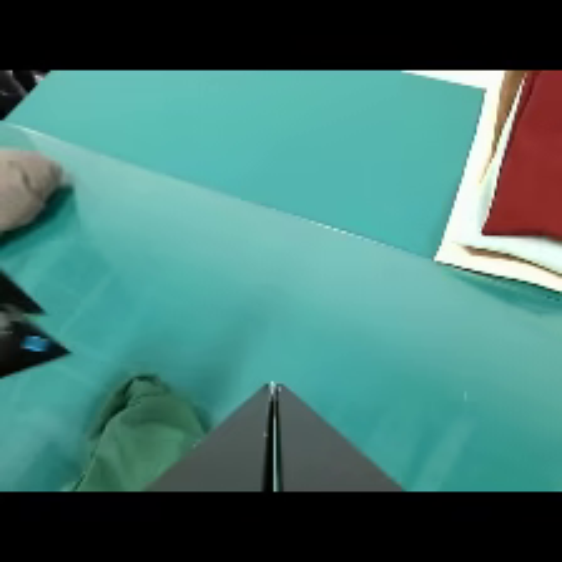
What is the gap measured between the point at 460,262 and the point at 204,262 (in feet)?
1.016

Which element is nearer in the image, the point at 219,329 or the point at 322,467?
the point at 322,467

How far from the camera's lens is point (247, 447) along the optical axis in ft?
0.404

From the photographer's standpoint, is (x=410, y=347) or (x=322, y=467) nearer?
(x=322, y=467)

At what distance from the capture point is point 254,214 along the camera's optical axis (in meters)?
0.761

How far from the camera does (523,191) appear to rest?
0.646 m

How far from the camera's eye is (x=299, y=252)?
2.355 feet

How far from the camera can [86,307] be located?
725 millimetres

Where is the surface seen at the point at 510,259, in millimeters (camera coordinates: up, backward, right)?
(60, -662, 306)

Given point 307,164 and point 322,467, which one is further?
point 307,164

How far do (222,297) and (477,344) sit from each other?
0.967 feet

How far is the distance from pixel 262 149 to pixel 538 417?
49.8 centimetres

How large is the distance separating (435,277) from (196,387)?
30.3cm

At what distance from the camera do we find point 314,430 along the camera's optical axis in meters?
0.132

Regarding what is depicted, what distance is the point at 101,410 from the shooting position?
0.644m

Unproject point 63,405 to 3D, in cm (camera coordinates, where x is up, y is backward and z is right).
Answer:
(-10.6, -65.5, -20.5)

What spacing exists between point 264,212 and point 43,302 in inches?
12.19

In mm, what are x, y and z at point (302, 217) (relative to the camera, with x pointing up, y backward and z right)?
(124, -747, 76)

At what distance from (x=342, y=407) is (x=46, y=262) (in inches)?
17.34

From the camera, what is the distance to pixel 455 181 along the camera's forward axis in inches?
28.98

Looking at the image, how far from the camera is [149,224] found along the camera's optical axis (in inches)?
30.75
